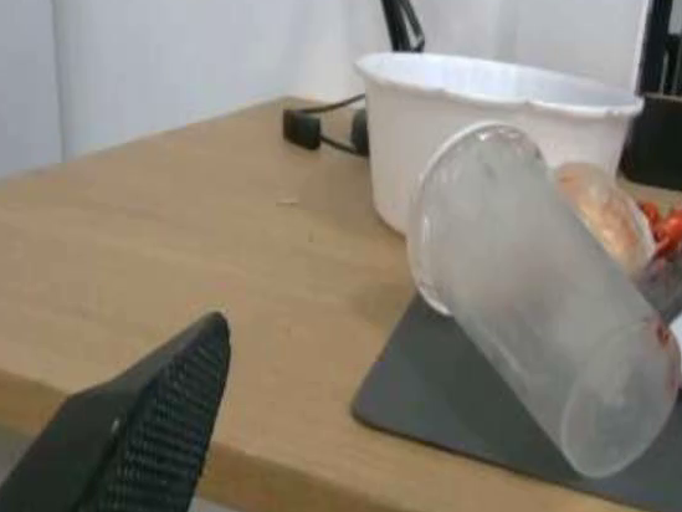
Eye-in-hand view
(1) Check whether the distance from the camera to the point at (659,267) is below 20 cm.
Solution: no
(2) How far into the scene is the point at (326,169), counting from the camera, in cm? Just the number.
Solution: 58.6
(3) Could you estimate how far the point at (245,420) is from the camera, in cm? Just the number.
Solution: 25.6
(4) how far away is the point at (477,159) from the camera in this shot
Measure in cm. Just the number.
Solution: 29.4
